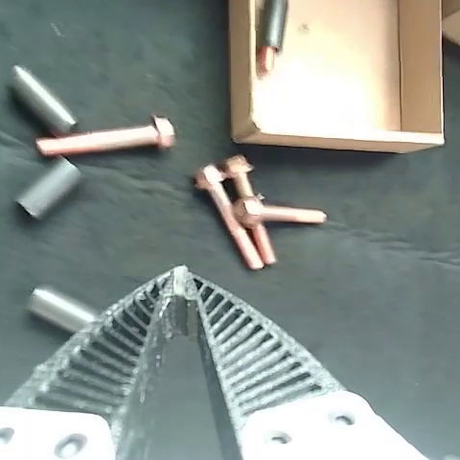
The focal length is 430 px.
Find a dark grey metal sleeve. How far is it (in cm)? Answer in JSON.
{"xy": [30, 90], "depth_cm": 21.8}
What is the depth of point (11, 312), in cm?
22.3
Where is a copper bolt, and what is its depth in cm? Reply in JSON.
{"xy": [159, 133], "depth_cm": 24.6}
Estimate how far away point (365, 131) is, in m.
0.271
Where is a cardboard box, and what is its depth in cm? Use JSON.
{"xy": [353, 83], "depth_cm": 30.5}
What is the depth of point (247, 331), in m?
0.103
